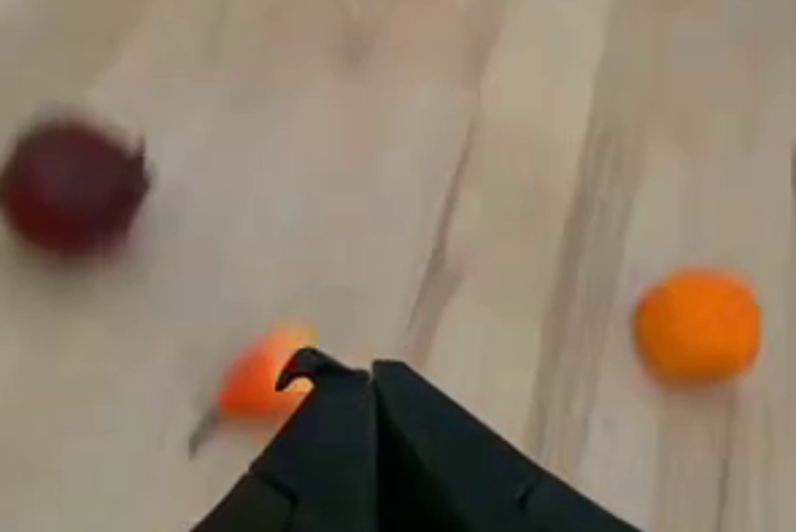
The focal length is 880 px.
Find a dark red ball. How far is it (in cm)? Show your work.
Position in the image: (74, 176)
Opposite edges: (8, 159), (132, 218)
Span in the image = √((132 − 8)² + (218 − 159)²) = 137 px
True span ≈ 4.2 cm
Depth = focal length × true span ÷ span in the image = 880 × 4.2 ÷ 137 = 27.0 cm
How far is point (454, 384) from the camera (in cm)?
30.0
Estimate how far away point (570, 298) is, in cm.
32.5
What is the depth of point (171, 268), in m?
0.301
